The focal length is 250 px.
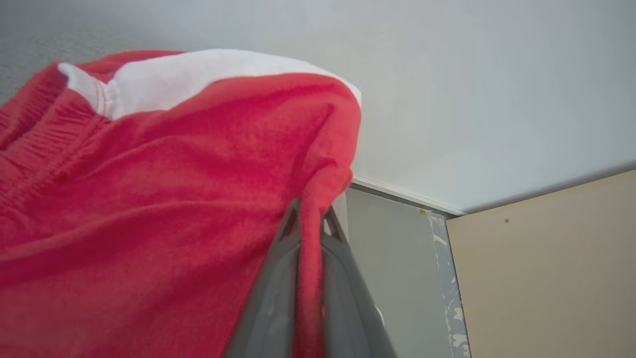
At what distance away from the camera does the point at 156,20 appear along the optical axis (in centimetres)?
30.4

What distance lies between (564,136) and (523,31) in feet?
0.974

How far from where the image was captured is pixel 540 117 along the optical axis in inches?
17.15

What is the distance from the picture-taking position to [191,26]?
313mm

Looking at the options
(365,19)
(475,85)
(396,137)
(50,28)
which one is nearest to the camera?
(50,28)

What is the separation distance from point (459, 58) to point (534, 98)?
173mm

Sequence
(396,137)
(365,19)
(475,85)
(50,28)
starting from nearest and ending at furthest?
(50,28) < (365,19) < (475,85) < (396,137)

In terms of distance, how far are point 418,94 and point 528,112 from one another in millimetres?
214

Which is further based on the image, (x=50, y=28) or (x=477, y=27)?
(x=477, y=27)

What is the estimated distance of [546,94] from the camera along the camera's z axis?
39.1cm

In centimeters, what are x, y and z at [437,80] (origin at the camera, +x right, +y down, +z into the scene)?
(18.5, -18.1, 37.6)

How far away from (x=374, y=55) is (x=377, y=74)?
30 millimetres

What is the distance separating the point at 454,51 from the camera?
336 millimetres

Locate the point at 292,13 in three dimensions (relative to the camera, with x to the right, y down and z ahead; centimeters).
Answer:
(-3.2, -22.8, 30.0)

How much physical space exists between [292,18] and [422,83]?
21.6cm

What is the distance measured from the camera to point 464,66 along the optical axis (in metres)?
0.354

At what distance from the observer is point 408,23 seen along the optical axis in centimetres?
30.7

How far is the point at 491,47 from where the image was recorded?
32.8cm

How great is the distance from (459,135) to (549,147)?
0.212 metres

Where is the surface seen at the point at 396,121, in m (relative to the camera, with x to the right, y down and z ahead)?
(0.143, -0.141, 0.449)

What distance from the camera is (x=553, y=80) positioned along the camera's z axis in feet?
1.211

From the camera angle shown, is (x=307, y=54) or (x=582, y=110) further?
(x=582, y=110)

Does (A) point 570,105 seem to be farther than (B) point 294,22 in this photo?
Yes
